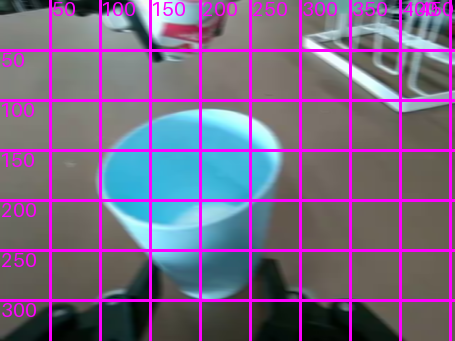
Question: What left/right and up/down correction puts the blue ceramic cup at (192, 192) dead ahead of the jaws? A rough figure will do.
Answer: left 1 cm, up 4 cm

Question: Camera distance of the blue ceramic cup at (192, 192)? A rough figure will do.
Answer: approximately 17 cm

